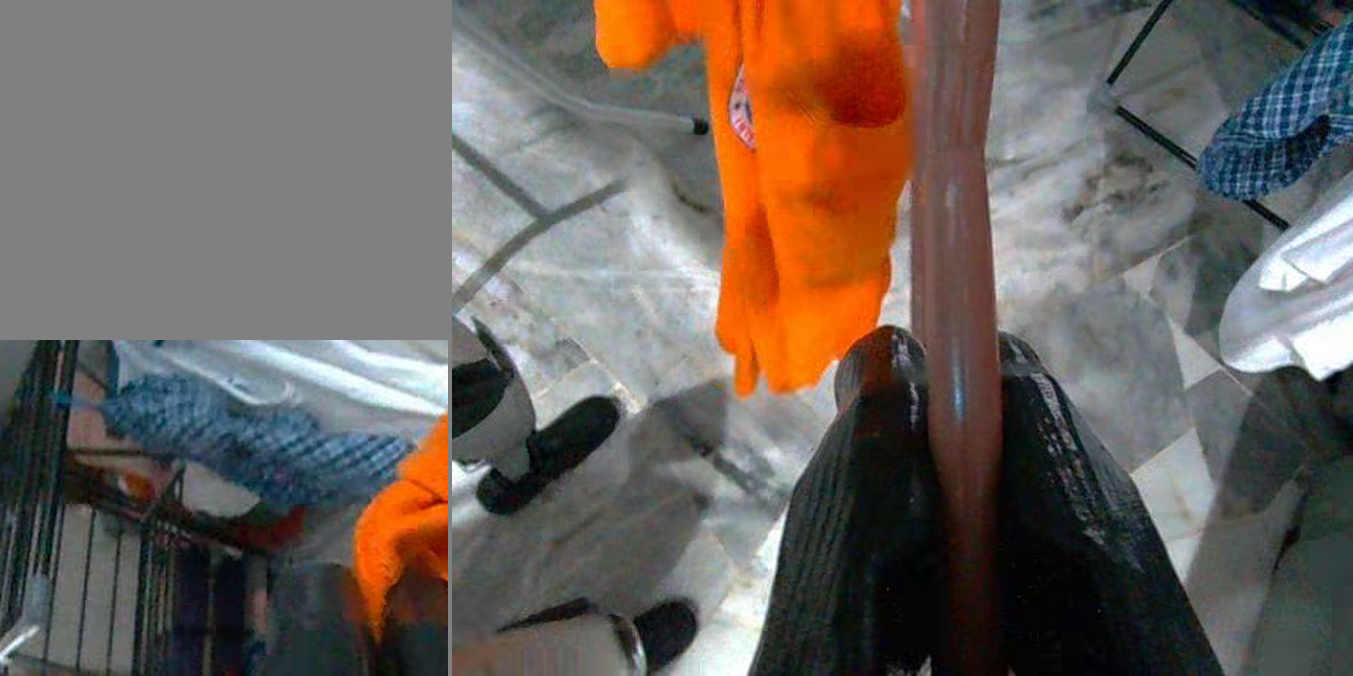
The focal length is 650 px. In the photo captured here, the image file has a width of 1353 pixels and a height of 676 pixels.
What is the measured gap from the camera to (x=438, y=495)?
0.084m

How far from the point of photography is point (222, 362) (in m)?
0.873

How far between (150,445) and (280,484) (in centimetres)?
17.3

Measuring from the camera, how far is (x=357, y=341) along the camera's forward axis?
826 millimetres

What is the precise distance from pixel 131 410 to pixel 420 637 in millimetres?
776

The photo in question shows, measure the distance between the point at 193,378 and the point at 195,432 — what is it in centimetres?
9.2

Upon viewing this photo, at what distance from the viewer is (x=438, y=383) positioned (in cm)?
81.7

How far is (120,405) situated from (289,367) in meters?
0.219

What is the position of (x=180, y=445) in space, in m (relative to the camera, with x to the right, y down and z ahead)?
(-0.052, -0.077, 0.812)

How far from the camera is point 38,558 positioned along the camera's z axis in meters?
0.738

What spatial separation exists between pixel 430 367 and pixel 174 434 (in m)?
0.340

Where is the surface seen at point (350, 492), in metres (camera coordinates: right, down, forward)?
(0.169, -0.021, 0.841)

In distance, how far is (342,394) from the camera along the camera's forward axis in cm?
83.3

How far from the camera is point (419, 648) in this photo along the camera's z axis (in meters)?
0.066

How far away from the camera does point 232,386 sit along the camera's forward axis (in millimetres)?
851

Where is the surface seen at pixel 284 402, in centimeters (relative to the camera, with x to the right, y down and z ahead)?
(8.1, -14.0, 85.5)

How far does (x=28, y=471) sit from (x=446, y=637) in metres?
0.863

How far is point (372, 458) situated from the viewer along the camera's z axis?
2.630ft
